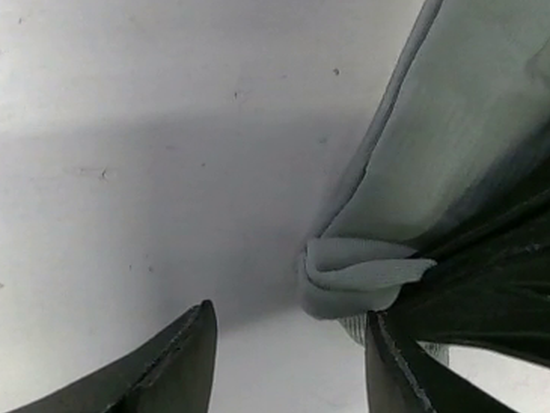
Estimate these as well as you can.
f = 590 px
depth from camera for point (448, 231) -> 16.9 centimeters.
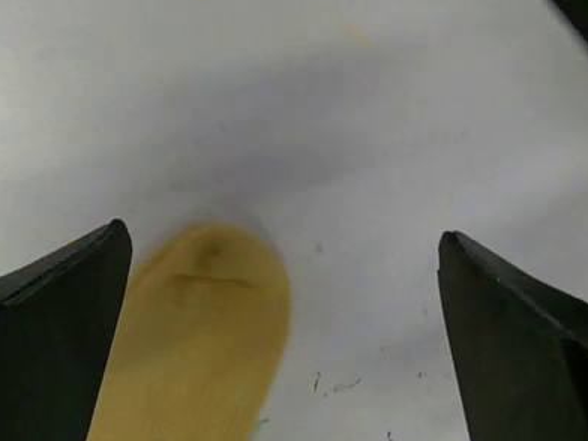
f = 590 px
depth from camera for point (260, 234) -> 24.7 centimeters.
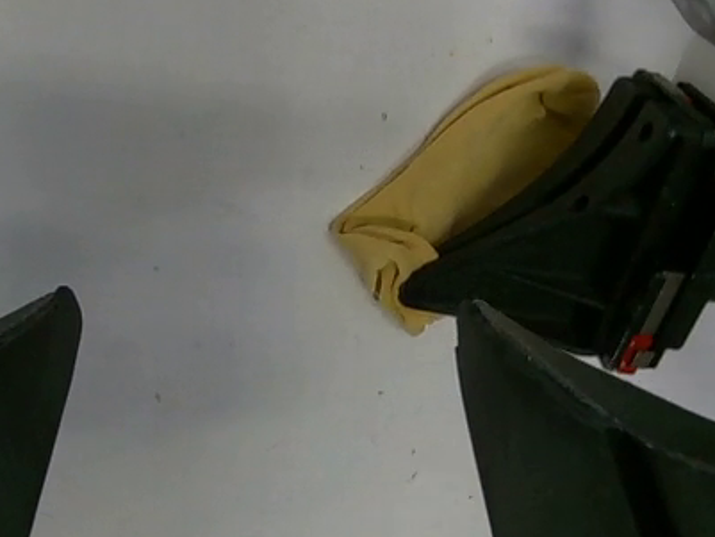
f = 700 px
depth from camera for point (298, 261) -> 28.2 centimeters.
